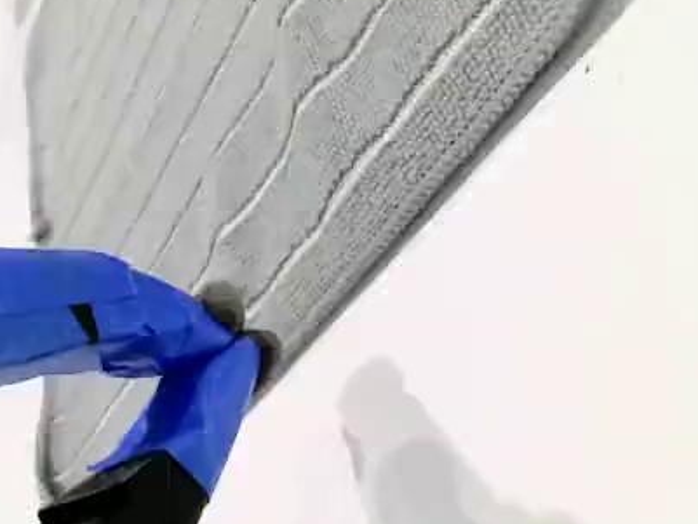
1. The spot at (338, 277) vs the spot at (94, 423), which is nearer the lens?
spot at (338, 277)
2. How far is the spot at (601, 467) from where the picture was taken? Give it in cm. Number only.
10.9
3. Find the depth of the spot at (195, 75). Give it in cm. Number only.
23.0
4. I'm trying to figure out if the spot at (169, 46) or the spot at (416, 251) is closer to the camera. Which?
spot at (416, 251)
